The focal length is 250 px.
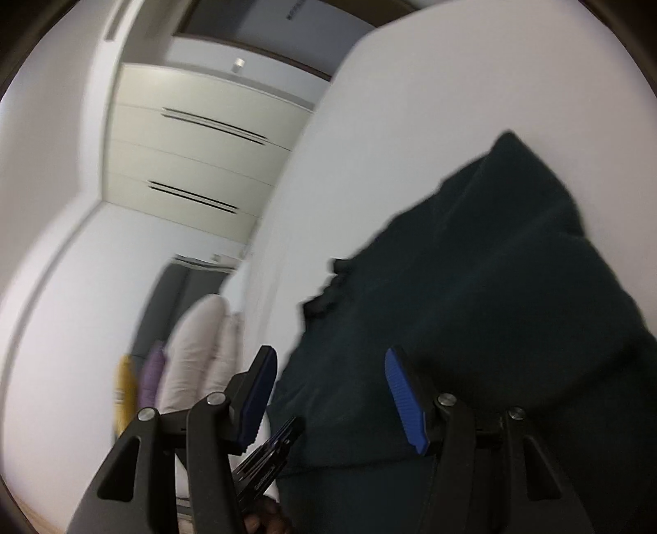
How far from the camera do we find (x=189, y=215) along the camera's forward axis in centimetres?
201.8

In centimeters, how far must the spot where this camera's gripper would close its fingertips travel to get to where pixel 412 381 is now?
5.0

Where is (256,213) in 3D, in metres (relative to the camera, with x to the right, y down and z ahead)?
(-0.625, -0.606, 2.147)

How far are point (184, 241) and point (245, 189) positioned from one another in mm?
744

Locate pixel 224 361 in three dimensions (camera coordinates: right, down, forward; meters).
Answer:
(-0.371, 0.294, 0.844)

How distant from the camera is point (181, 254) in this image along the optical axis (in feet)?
6.474

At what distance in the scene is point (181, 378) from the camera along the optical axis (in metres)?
0.707

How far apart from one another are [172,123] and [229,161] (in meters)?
0.613

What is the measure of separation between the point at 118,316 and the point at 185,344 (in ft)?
4.011

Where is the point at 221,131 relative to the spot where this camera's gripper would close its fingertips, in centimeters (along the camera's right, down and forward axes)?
(-79.8, -118.3, 144.3)

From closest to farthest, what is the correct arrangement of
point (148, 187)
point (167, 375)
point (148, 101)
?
point (167, 375) → point (148, 101) → point (148, 187)

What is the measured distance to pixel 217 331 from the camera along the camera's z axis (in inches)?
36.45

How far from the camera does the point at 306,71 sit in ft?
5.025

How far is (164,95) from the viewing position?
4.001ft

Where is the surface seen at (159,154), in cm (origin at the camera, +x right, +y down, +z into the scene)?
(-136.6, -104.5, 155.2)

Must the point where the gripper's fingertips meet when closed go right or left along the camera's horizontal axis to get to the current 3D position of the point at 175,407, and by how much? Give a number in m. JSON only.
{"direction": "left", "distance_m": 0.478}

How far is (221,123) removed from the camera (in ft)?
5.011

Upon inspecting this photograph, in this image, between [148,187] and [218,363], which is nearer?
[218,363]

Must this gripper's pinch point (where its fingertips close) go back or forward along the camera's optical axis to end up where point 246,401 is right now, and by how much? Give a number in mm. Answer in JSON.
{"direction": "back", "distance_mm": 48}

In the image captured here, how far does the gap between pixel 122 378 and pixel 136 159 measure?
1.832m

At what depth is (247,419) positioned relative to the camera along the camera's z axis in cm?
7.6

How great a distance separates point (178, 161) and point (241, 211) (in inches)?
29.40

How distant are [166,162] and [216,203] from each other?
603mm

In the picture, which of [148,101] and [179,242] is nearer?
[148,101]

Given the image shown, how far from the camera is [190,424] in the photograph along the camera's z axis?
0.207 ft

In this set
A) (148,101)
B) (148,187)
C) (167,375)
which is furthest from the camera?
(148,187)
